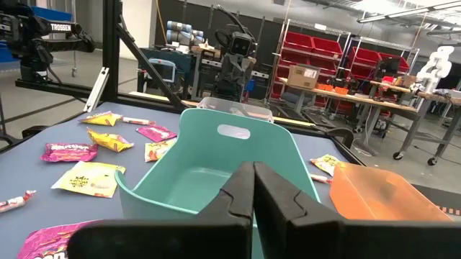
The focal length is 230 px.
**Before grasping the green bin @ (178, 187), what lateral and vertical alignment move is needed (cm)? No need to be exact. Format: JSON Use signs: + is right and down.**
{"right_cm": -10, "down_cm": 16}

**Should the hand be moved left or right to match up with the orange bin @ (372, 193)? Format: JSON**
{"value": "right"}

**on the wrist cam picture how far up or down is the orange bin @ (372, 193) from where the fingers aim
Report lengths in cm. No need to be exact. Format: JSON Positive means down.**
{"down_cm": 22}

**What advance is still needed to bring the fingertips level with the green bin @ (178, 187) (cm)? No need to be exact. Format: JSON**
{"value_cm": 23}

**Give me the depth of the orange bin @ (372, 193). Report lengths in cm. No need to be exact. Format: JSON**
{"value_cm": 45}

